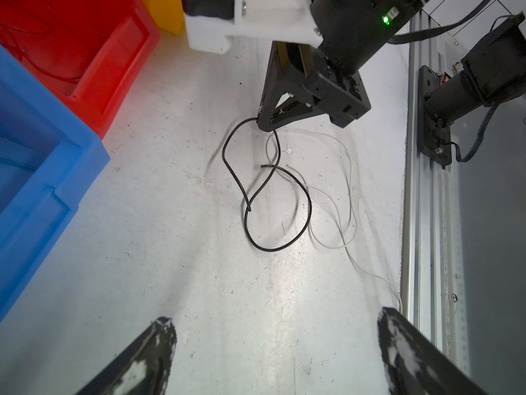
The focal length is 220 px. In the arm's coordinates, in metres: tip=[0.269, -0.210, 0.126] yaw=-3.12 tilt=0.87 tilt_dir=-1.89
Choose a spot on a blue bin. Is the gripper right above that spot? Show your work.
Blue bin: at (21, 158)
Where the gripper would land: (218, 302)
Gap right in the picture ≈ -0.151 m
Gap up in the picture ≈ 0.097 m
Picture right, in the arm's axes = (cos(yaw), sin(yaw)) = (cos(-3.12), sin(-3.12)) = (-1.000, -0.022)
Picture up, in the arm's axes = (-sin(yaw), cos(yaw)) = (0.022, -1.000)
Move = gap right * picture right + gap up * picture up = -0.151 * (-1.000, -0.022) + 0.097 * (0.022, -1.000) = (0.153, -0.094) m
Target = tip + move = (0.269, -0.210) + (0.153, -0.094) = (0.422, -0.304) m
Length of the move = sqrt(0.153^2 + (-0.094)^2) = 0.180 m
Lined up (within 0.02 m)? 0.180 >= 0.02, so no
